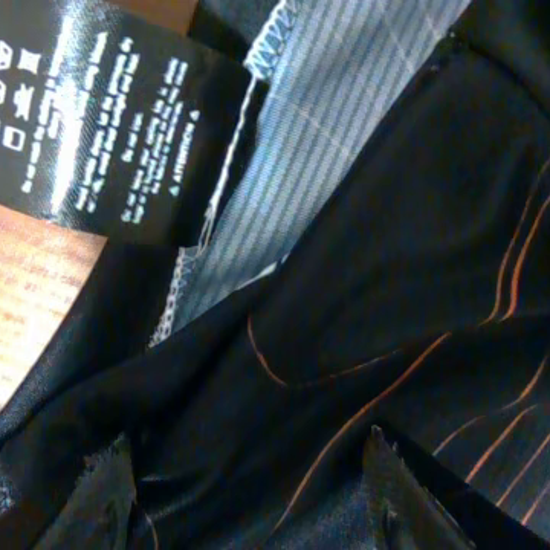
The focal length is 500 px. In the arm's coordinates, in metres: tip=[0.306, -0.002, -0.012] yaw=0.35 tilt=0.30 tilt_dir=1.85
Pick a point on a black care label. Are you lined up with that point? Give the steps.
Black care label: at (54, 113)
Where the gripper would land: (243, 451)
Error right in the picture ~ -0.027 m
Error up in the picture ~ 0.059 m
Picture right, in the arm's axes = (cos(yaw), sin(yaw)) = (cos(0.35), sin(0.35)) = (0.939, 0.343)
Picture up, in the arm's axes = (-sin(yaw), cos(yaw)) = (-0.343, 0.939)
Move = error right * picture right + error up * picture up = -0.027 * (0.939, 0.343) + 0.059 * (-0.343, 0.939) = (-0.046, 0.046) m
Goal = tip + move = (0.306, -0.002) + (-0.046, 0.046) = (0.260, 0.044) m
Distance to move = sqrt((-0.046)**2 + 0.046**2) = 0.065 m
Lined up (within 0.02 m)? 0.065 >= 0.02, so no
